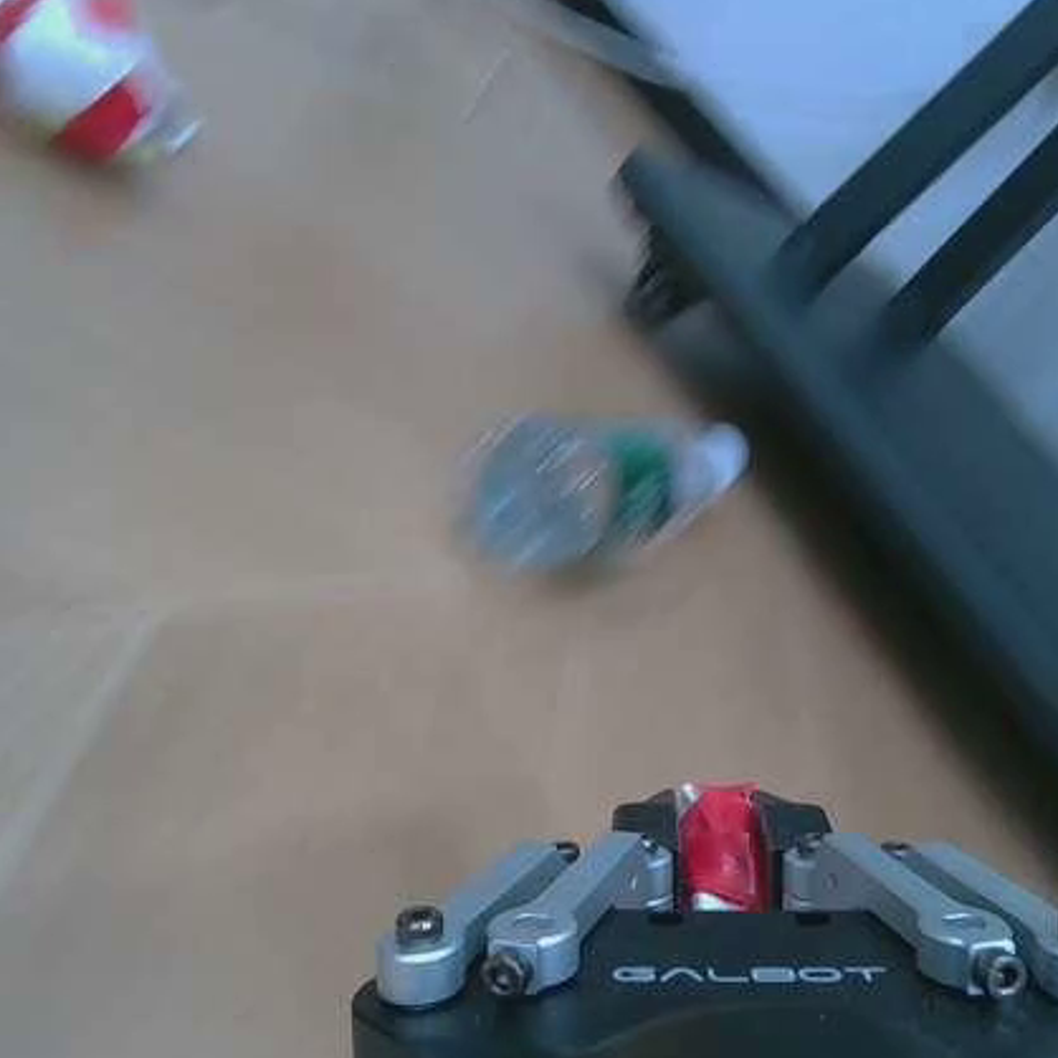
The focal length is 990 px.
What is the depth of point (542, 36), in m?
1.06
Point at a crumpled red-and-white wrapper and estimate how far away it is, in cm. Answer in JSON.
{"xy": [74, 69], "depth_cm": 36.3}
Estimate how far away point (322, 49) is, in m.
0.64
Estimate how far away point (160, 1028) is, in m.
0.22
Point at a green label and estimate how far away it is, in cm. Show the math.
Location: (636, 484)
Endpoints: (637, 430), (643, 539)
Apparent span = sqrt((643 - 637)^2 + (539 - 430)^2) = 109 px
Real span ≈ 4.7 cm
Distance = focal length * real span / apparent span = 990 * 4.7 / 109 = 42.7 cm
